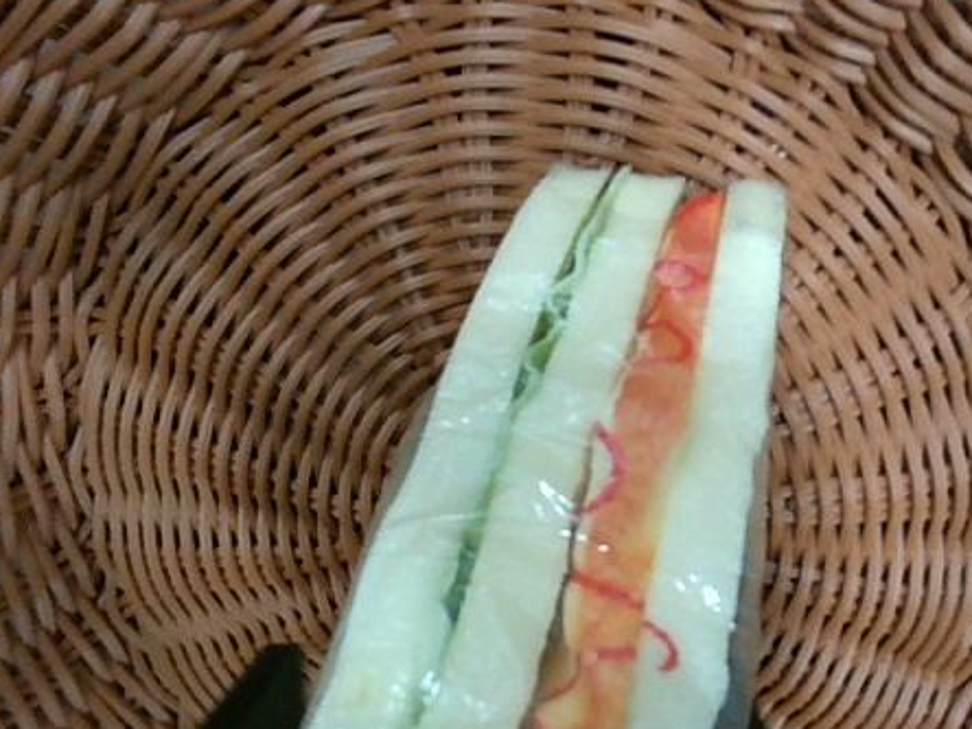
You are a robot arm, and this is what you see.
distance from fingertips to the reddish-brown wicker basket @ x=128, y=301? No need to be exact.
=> ~12 cm.
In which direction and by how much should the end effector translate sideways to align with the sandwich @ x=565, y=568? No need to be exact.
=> 1 cm to the right.
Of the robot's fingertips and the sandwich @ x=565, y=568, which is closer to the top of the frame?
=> The sandwich @ x=565, y=568.
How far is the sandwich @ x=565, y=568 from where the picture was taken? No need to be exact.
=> ~11 cm.
